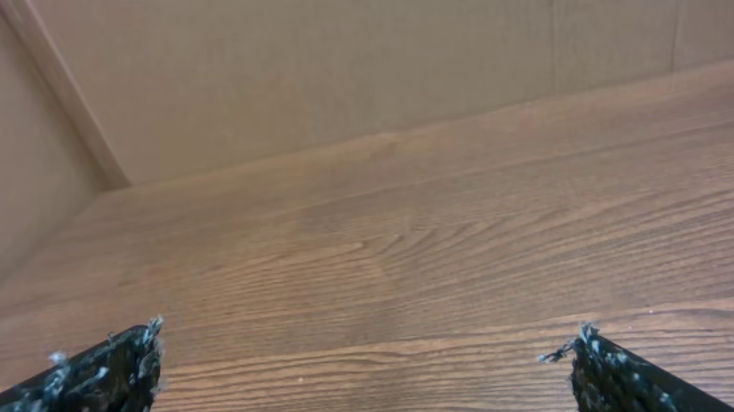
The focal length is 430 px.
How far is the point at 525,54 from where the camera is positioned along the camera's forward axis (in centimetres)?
55.2

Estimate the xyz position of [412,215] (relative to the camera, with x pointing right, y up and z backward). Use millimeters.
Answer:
(45, -10, -424)

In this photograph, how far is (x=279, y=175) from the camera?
0.590m

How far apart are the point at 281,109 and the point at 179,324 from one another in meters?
0.347

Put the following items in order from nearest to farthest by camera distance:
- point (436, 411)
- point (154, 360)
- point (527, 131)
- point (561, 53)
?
point (154, 360) → point (436, 411) → point (527, 131) → point (561, 53)

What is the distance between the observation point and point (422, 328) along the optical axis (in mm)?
304

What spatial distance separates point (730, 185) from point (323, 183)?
40.1 centimetres

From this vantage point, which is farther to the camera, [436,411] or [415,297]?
[415,297]

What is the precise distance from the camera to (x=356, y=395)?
0.899ft

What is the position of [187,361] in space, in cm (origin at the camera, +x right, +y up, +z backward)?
(-14.2, -12.3, -33.8)

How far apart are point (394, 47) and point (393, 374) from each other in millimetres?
426

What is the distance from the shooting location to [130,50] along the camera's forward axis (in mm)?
593

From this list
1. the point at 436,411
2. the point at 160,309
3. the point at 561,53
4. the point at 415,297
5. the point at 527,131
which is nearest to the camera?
the point at 436,411

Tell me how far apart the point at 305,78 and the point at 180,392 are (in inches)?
16.69

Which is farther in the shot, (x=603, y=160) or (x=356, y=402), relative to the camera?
(x=603, y=160)

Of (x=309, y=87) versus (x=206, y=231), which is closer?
(x=206, y=231)

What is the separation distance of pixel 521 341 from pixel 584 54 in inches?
17.10

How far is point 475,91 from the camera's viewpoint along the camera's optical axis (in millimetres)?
583

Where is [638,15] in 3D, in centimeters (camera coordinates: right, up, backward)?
(33.6, 23.6, -51.6)

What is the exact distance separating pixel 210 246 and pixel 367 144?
24.9 cm

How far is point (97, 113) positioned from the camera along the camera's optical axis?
2.129 feet

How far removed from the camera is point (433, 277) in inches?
13.56

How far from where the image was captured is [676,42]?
529mm
